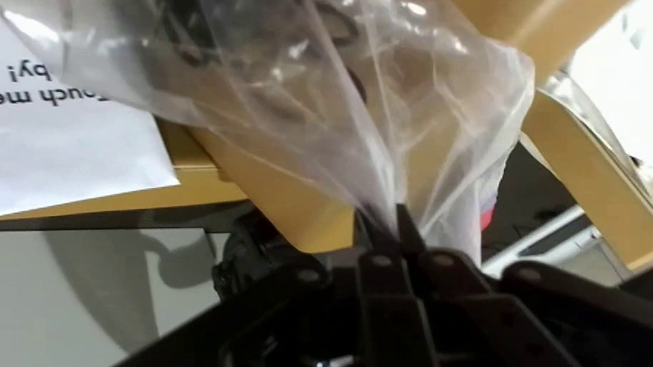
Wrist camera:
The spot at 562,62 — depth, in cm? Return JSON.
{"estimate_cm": 49.9}
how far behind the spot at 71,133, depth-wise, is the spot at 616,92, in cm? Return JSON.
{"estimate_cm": 24.8}
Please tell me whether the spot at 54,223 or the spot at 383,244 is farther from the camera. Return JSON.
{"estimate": "spot at 54,223"}
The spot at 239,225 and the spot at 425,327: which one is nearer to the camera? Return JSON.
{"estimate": "spot at 425,327"}
